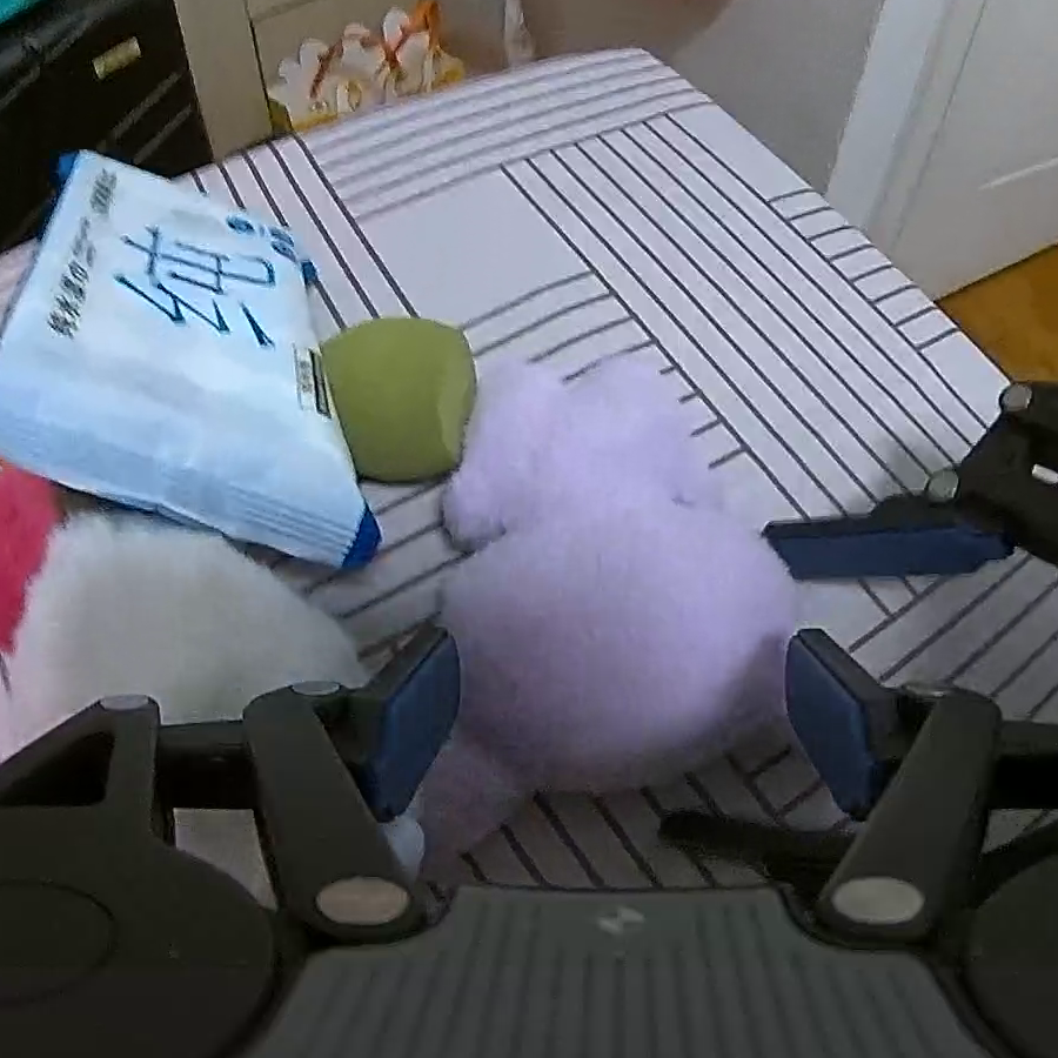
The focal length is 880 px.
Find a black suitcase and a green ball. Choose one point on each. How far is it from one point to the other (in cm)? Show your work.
Black suitcase: pixel (18, 118), depth ≈ 59.5 cm
Green ball: pixel (400, 400), depth ≈ 19.8 cm
Gap in the image plane ≈ 54.1 cm
Depth gap = 59.5 − 19.8 = 39.7 cm
Total distance = √(gap in the image plane² + depth gap²) = √(54.1² + 39.7²) = 67.1 cm
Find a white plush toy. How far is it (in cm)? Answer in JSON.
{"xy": [182, 611], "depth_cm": 12.7}
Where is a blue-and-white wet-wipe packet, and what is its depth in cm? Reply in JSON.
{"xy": [171, 388], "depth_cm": 14.9}
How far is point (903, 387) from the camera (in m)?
0.254
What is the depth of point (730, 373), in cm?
25.0
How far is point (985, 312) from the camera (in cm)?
117.6
